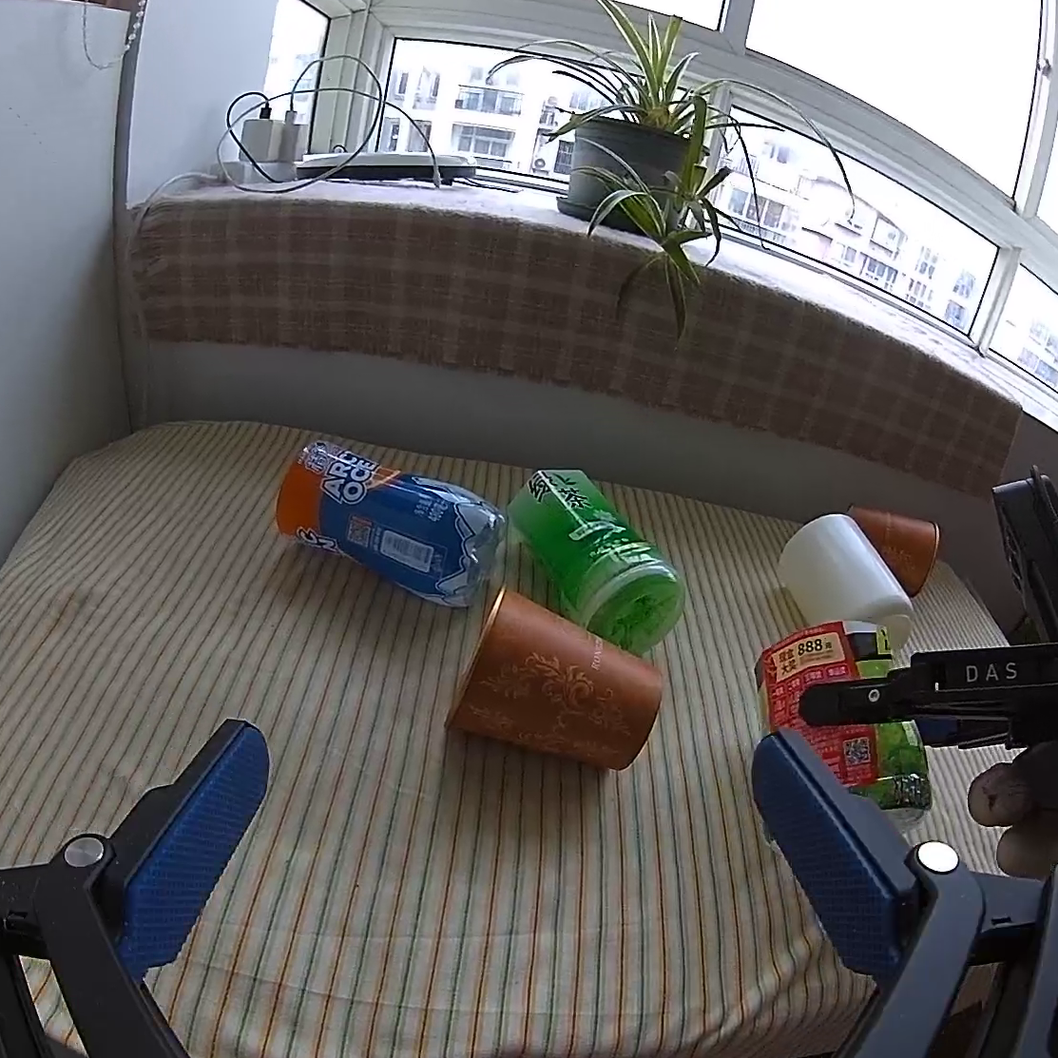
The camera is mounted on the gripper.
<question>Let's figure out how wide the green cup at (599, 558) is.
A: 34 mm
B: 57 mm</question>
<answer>B</answer>
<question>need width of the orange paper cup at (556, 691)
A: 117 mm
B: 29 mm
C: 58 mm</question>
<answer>C</answer>
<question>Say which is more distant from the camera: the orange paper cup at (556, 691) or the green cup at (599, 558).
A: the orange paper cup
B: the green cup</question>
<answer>B</answer>
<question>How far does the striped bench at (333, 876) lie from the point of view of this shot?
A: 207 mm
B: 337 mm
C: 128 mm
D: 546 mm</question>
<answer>A</answer>
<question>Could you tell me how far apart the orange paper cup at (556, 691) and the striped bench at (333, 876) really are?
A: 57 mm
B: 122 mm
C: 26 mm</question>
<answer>B</answer>
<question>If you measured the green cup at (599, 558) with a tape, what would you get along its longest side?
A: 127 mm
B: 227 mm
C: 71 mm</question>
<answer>A</answer>
